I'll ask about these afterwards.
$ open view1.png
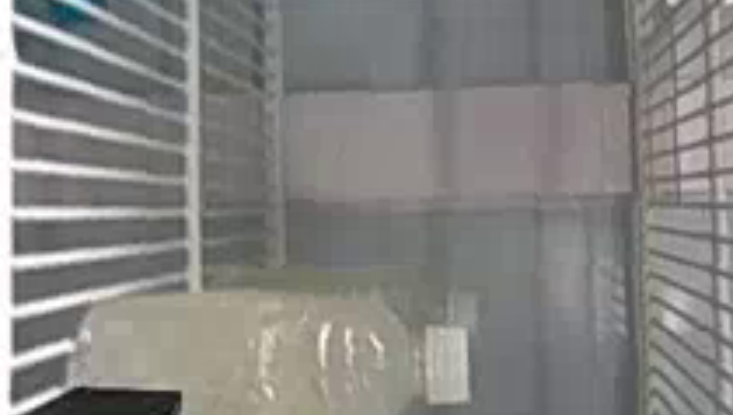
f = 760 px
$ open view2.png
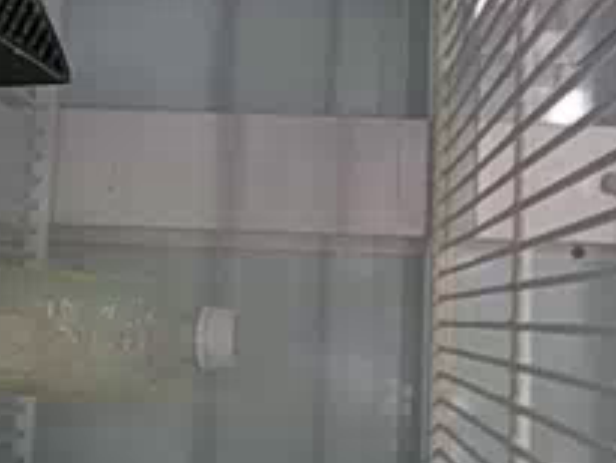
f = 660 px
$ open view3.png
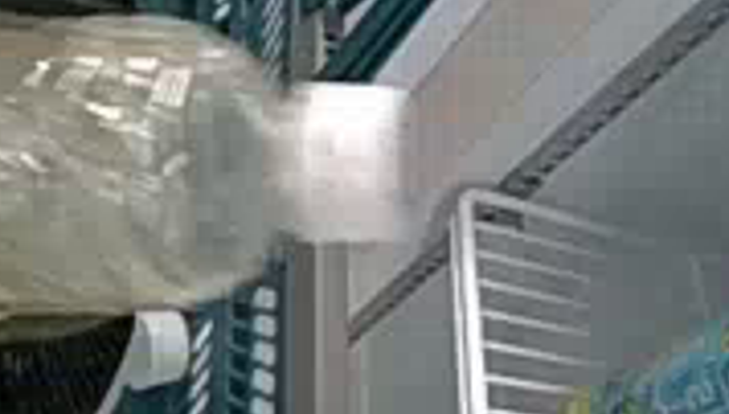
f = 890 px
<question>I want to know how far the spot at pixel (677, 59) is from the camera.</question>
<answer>39.8 centimeters.</answer>
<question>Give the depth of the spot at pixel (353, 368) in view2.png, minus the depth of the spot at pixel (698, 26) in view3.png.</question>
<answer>7.9 centimeters.</answer>
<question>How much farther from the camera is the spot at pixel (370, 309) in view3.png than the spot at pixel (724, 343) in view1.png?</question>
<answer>26.0 centimeters.</answer>
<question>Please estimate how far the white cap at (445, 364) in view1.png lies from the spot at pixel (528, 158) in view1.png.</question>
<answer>29.5 centimeters.</answer>
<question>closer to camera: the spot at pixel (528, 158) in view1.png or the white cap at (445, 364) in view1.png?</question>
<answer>The white cap at (445, 364) in view1.png.</answer>
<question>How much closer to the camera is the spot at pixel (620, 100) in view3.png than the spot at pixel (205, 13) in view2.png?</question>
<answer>6.5 centimeters.</answer>
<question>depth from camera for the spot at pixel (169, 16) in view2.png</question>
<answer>49.1 centimeters.</answer>
